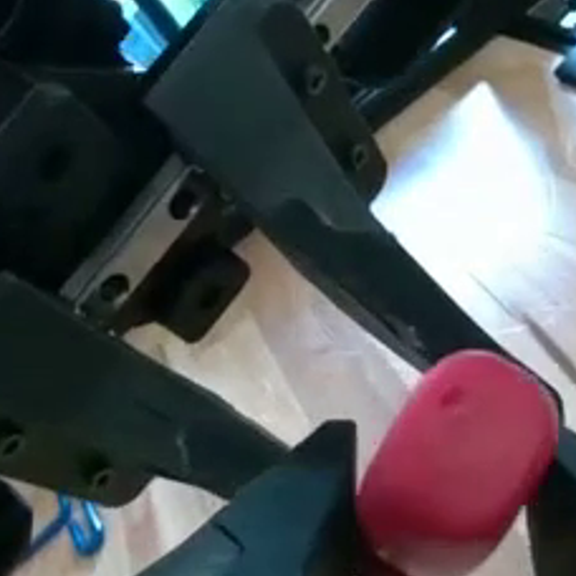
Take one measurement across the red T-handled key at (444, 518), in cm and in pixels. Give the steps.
Physical size ~ 1.5 cm
Opposite edges: (370, 469), (492, 550)
Apparent size = sqrt((492 - 370)**2 + (550 - 469)**2) = 146 px
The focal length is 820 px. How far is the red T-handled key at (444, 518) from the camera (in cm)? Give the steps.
Depth = focal length * physical size / apparent size = 820 * 1.5 / 146 = 8.4 cm
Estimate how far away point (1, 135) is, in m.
0.13
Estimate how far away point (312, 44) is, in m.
0.14
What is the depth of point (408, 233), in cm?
43.5
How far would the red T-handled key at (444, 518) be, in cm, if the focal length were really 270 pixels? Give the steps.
Depth = focal length * physical size / apparent size = 270 * 1.5 / 146 = 2.8 cm
